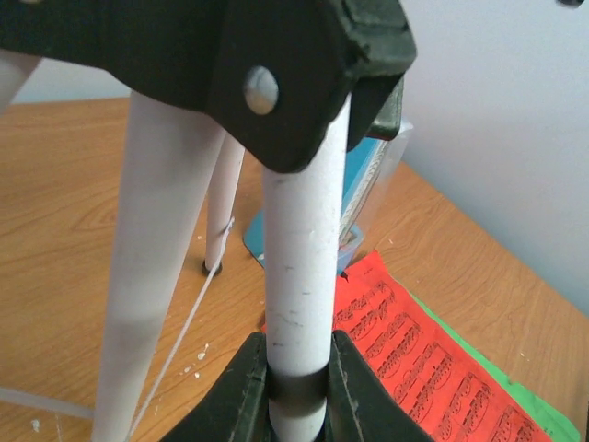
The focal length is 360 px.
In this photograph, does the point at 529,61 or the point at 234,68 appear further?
the point at 529,61

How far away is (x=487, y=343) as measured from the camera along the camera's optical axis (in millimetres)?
458

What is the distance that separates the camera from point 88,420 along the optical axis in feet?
0.792

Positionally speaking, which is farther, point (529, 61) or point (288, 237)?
point (529, 61)

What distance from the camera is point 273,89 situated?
0.052m

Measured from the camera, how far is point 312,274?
0.064 meters

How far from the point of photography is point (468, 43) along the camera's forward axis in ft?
2.110

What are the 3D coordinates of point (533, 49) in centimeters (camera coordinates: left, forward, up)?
(-40.0, 58.8, 28.5)

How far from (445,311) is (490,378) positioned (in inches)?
3.69

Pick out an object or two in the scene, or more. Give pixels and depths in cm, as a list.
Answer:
- leg (299,277): 6.4 cm

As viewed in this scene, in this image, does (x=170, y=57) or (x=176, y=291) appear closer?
(x=170, y=57)

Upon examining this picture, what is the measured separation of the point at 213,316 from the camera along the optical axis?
331 mm

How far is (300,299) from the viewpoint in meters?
0.066

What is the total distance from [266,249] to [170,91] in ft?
0.107

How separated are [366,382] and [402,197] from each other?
0.597m

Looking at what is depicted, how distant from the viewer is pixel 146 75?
63 mm

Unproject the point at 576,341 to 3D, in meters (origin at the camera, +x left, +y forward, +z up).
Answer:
(-0.435, 0.543, -0.181)

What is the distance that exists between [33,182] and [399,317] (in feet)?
1.368
